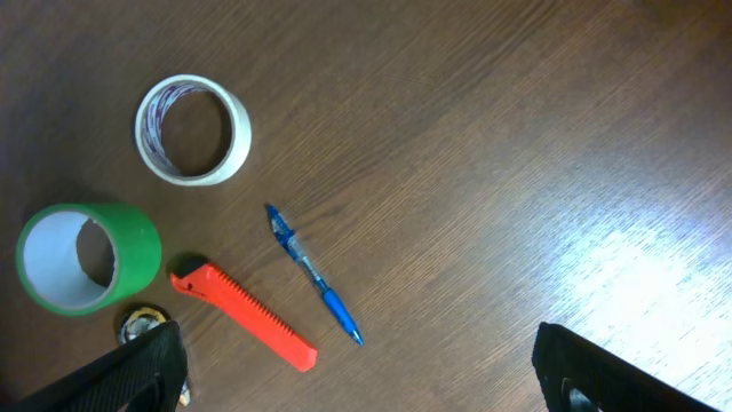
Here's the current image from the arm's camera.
Of the green tape roll @ (62, 290) and the red box cutter, how many sit further left in the photo than the red box cutter: none or one?
Answer:
one
Where would you grab the green tape roll @ (62, 290), its right or left side, to pull it out toward the nearest side edge of the image?
Answer:
left
Gripper shoves the red box cutter sideways, camera view: which way does it go, right or left?
Answer:
left
For the slowest grab of the white tape roll @ (181, 85), should the gripper parked at the left or right edge of the picture be used?
Answer:
right
